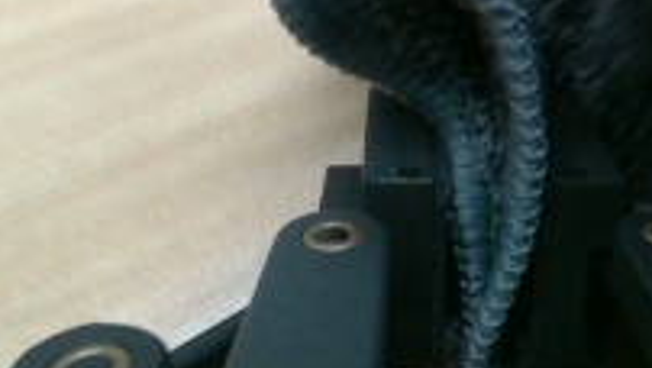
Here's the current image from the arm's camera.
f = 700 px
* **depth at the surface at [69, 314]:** 0.15 m.
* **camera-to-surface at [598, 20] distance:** 0.09 m.
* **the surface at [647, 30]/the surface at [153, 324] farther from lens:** The surface at [153, 324].
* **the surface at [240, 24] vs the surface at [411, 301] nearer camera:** The surface at [411, 301].
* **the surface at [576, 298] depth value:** 0.08 m.
